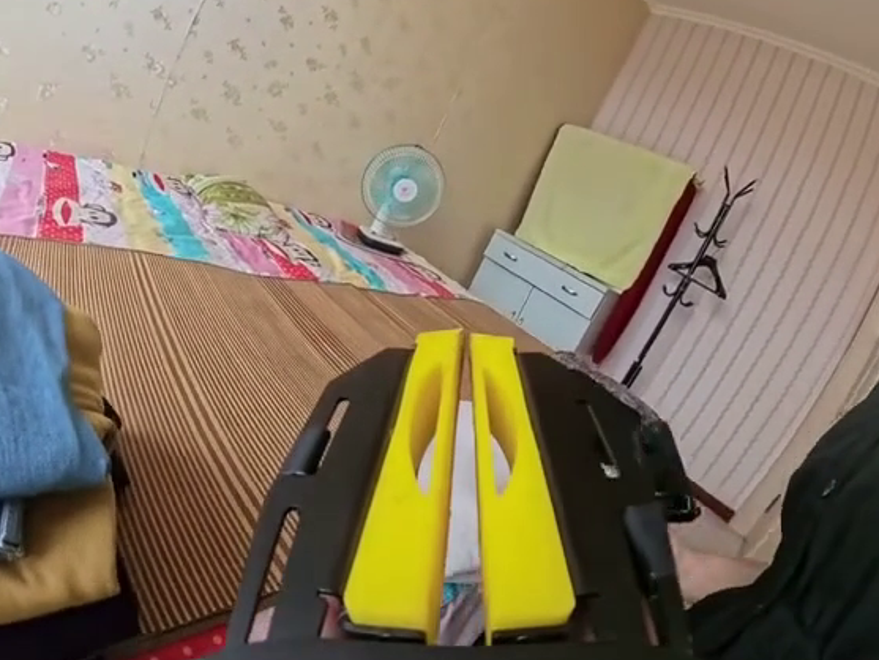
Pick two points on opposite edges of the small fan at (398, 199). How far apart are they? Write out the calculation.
Actual span ≈ 35.6 cm
Endpoints: (363, 198), (440, 201)
Apparent span = √((440 − 363)² + (201 − 198)²) = 77 px
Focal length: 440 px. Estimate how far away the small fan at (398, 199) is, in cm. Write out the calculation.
Distance = focal length × actual span ÷ apparent span = 440 × 35.6 ÷ 77 = 203.4 cm
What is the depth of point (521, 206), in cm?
325.3
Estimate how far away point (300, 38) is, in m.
1.474
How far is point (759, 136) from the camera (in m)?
2.544
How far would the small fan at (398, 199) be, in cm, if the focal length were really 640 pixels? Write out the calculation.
Distance = focal length × actual span ÷ apparent span = 640 × 35.6 ÷ 77 = 295.9 cm
